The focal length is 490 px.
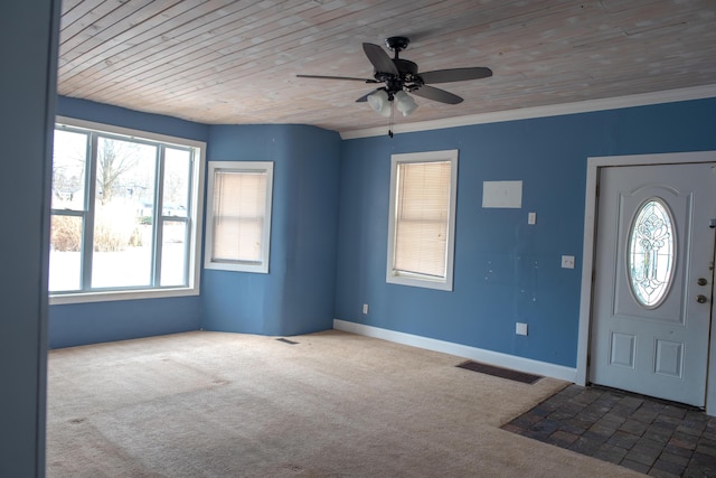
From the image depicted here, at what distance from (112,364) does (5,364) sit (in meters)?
3.76

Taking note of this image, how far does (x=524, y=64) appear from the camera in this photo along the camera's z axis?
11.3 ft

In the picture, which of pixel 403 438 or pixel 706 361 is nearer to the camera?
pixel 403 438

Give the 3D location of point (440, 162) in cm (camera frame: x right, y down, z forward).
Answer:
(92, -85, 547)

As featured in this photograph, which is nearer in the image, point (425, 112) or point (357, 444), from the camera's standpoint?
point (357, 444)

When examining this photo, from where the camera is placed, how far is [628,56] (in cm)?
322

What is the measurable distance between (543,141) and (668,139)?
103cm

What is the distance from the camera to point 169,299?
5699 mm

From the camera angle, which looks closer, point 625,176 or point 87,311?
point 625,176

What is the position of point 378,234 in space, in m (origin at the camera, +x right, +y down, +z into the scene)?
(0.25, -0.05, 5.99)

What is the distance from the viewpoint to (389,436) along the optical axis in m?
3.17

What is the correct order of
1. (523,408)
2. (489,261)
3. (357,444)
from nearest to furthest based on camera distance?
(357,444)
(523,408)
(489,261)

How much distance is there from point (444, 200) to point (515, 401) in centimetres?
232

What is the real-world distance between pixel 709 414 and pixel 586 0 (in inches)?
130

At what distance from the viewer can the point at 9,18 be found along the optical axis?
3.45ft

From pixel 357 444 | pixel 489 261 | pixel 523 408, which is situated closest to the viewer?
pixel 357 444

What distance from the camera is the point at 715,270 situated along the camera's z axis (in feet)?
12.6

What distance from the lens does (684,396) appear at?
3953 millimetres

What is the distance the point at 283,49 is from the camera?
10.9 ft

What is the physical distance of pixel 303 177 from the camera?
5973mm

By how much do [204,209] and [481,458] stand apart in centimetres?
437

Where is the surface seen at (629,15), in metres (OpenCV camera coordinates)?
(1.45, -1.20, 2.61)

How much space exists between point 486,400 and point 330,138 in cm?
374
